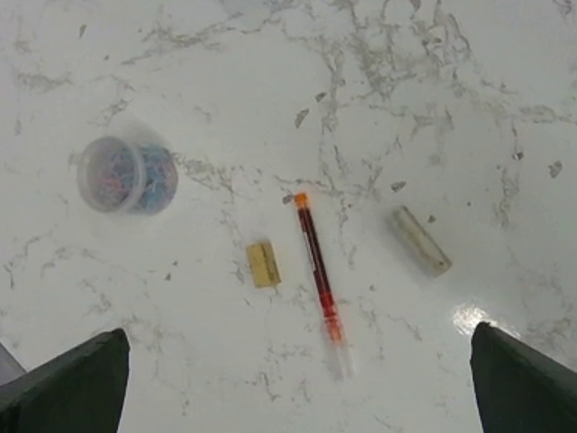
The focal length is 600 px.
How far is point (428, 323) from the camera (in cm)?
42.4
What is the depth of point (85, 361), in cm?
12.0
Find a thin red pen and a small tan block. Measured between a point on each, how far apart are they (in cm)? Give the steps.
Thin red pen: pixel (321, 281), depth ~ 44.4 cm
Small tan block: pixel (261, 263), depth ~ 45.0 cm
Gap across the image ~ 4.7 cm
Depth gap = 45.0 - 44.4 = 0.6 cm
Straight-line distance = sqrt(gap across the image**2 + depth gap**2) = sqrt(4.7**2 + 0.6**2) = 4.7 cm
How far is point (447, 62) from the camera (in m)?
0.41
